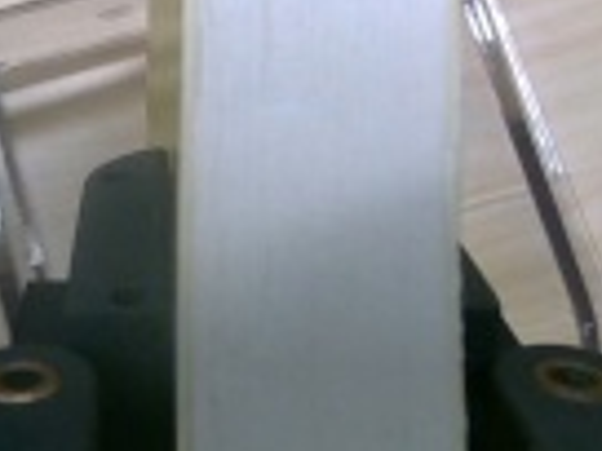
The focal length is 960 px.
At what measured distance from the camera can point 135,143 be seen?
28.3 centimetres

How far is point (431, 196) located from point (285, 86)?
0.013 m

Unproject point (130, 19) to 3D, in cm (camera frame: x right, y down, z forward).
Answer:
(-5.2, -6.3, 28.6)

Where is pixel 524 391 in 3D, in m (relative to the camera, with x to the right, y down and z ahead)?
(0.017, 0.013, 0.078)

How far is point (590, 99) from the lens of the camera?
0.321 m

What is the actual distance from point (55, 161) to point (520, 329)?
0.148 meters

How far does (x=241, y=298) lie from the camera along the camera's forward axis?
6.8 centimetres

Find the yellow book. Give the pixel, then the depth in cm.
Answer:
[312, 81], 6.8 cm

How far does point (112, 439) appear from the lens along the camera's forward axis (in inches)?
3.07

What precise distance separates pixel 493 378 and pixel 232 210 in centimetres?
2.7

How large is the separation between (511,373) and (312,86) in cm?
2.9

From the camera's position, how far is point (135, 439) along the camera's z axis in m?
0.078

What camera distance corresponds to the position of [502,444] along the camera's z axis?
7.7cm

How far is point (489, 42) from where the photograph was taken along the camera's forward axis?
12.39 inches

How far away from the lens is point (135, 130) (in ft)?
0.931
